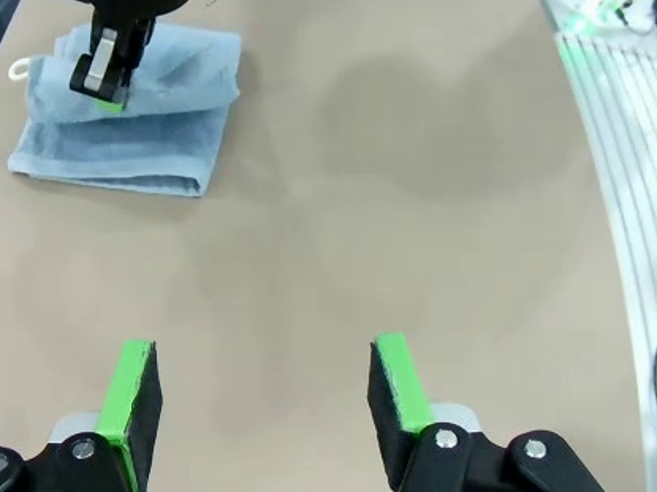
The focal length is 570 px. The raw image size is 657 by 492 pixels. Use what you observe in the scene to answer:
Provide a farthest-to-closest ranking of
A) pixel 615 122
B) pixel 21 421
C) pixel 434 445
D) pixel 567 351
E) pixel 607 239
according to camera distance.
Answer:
pixel 615 122
pixel 607 239
pixel 567 351
pixel 21 421
pixel 434 445

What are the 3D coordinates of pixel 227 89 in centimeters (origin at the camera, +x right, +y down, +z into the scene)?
(-8.5, -13.4, 47.3)

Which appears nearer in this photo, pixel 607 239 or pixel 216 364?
pixel 216 364

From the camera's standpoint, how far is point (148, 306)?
0.403 meters

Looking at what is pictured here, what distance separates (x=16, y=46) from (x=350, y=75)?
0.337m

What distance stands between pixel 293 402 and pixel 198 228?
0.498 feet

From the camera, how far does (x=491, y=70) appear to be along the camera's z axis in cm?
55.9

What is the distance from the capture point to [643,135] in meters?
0.753

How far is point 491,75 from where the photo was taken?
1.824 ft

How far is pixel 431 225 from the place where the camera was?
0.468 metres

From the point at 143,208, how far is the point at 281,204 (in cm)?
11.0

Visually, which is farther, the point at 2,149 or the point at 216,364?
the point at 2,149

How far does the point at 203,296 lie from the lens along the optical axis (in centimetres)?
41.3

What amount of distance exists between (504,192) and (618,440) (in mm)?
236

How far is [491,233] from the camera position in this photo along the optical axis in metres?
0.473

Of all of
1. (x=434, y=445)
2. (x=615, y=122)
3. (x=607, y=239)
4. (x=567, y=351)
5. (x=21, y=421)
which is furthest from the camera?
(x=615, y=122)

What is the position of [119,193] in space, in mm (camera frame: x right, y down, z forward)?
(-167, -41, 439)

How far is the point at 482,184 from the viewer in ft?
1.618

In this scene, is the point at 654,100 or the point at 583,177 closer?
the point at 583,177

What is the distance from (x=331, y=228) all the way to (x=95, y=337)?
199 millimetres

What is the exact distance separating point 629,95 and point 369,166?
551mm

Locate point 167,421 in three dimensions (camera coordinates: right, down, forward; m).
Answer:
(-0.108, 0.122, 0.371)

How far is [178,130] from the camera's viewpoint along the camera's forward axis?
465mm
